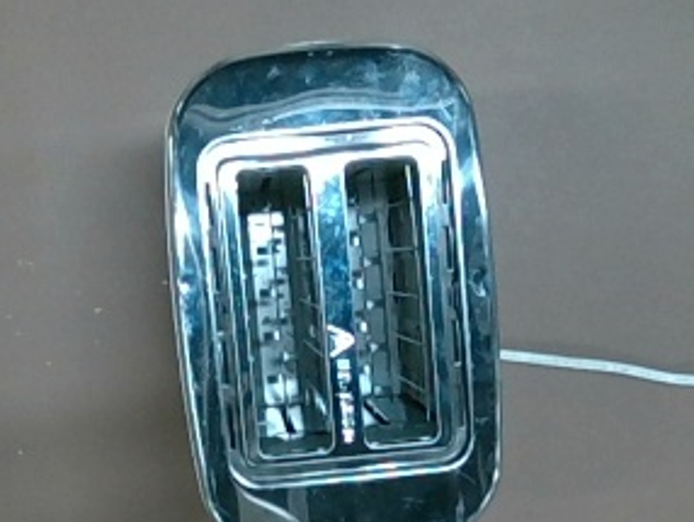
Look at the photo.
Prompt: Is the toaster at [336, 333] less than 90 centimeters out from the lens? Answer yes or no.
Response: yes

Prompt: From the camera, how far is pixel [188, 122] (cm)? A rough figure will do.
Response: 44 centimeters

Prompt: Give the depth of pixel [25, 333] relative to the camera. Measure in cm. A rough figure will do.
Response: 61 centimeters

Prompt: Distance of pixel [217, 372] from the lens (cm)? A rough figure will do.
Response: 45 centimeters

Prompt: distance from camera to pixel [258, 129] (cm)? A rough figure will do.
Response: 44 centimeters

